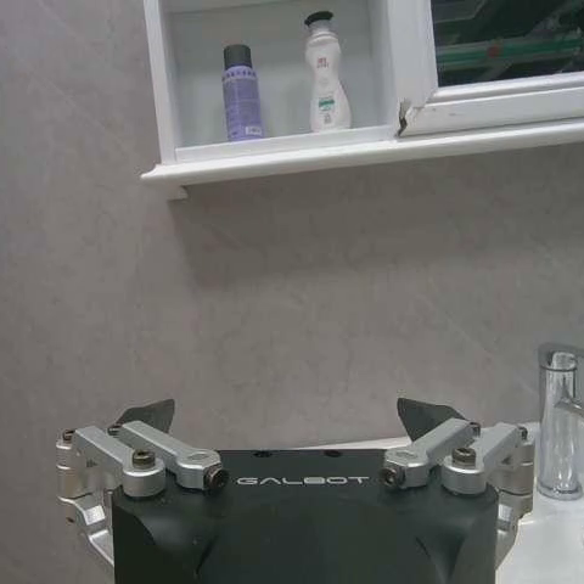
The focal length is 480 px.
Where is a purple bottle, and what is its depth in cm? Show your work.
Position in the image: (242, 91)
Edges: (235, 45), (246, 138)
Span in the image = √((246 − 235)² + (138 − 45)²) = 94 px
Physical span ≈ 11.0 cm
Distance from the camera = focal length × physical span ÷ span in the image = 480 × 11.0 ÷ 94 = 56.2 cm
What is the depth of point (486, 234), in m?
0.657
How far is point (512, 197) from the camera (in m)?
0.654
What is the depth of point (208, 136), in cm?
64.1
